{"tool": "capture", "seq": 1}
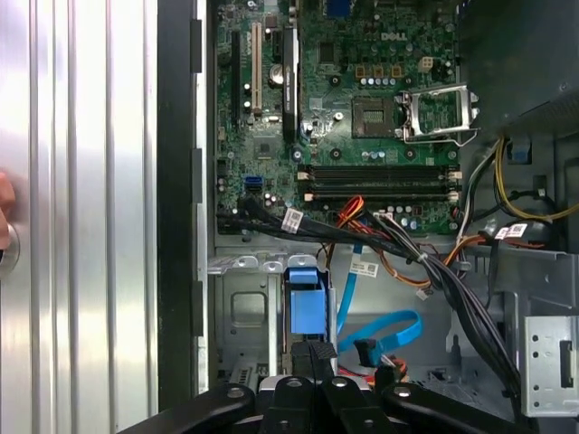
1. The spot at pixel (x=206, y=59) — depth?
0.209 m
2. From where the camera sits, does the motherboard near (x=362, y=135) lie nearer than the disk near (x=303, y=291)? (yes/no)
No
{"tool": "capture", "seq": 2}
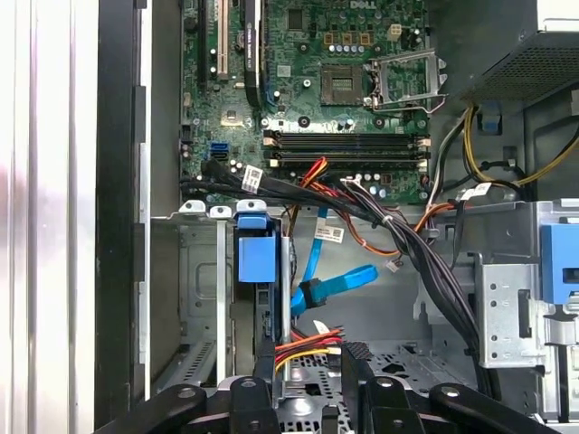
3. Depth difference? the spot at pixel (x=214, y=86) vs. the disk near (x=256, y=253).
0.139 m
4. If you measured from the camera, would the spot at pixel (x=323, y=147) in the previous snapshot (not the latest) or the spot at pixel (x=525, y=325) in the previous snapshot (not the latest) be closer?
The spot at pixel (x=525, y=325) in the previous snapshot (not the latest)
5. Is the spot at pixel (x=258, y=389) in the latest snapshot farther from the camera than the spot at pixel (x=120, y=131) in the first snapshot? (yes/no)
No
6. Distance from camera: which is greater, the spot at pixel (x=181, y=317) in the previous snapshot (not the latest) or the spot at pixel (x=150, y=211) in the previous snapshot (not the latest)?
The spot at pixel (x=150, y=211) in the previous snapshot (not the latest)
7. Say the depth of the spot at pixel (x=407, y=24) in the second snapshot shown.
0.361 m
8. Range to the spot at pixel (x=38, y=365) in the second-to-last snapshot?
0.370 m
